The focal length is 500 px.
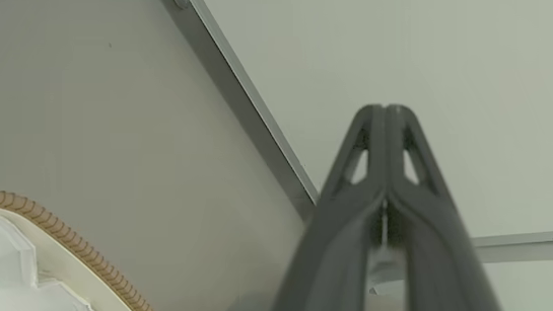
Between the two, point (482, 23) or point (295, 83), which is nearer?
point (482, 23)

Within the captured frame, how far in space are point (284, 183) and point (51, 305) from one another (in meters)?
0.528

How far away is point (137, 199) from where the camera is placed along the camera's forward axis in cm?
65.6

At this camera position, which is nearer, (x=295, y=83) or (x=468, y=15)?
(x=468, y=15)

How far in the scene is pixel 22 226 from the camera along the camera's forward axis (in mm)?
393

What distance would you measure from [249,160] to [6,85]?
400mm

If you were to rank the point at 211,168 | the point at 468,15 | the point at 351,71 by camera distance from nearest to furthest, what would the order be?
1. the point at 468,15
2. the point at 351,71
3. the point at 211,168

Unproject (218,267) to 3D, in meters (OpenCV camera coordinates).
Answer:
(-0.078, 0.160, 0.766)

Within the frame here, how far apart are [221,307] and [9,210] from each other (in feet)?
1.411

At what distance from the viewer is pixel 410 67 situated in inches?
25.41

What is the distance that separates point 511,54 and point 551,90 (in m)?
0.079

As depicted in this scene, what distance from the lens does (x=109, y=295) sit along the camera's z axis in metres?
0.440

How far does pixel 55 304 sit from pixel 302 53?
41.4cm

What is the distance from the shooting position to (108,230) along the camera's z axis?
618 millimetres

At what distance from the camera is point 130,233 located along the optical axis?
644 mm

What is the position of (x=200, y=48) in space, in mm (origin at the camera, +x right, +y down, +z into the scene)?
(-115, -168, 785)

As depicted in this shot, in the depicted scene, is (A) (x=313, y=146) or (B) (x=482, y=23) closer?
(B) (x=482, y=23)

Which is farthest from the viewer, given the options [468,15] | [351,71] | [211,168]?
[211,168]

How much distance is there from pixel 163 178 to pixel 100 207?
101 mm

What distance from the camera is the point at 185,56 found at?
0.757 meters

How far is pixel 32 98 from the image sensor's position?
1.835 ft

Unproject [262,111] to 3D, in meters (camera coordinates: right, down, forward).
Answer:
(-0.020, -0.070, 0.789)

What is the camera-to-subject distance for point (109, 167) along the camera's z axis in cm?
62.9
